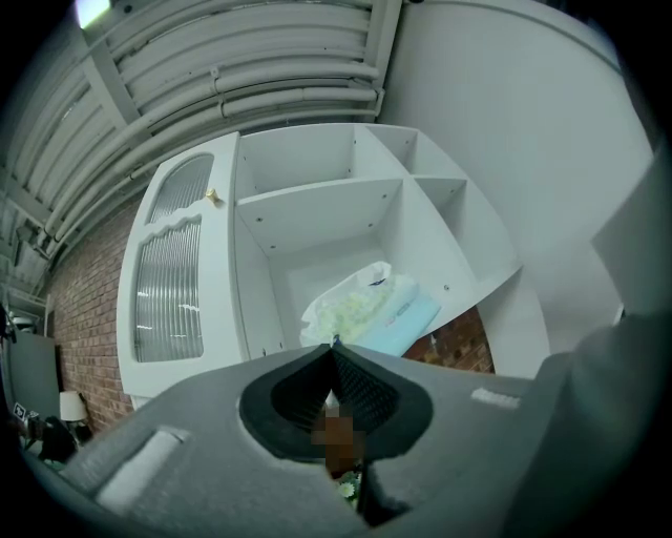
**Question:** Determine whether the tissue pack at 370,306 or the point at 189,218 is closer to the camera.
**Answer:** The tissue pack at 370,306 is closer to the camera.

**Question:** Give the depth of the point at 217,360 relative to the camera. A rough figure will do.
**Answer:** I'd estimate 0.16 meters.

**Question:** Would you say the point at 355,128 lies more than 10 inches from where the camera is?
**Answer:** Yes.

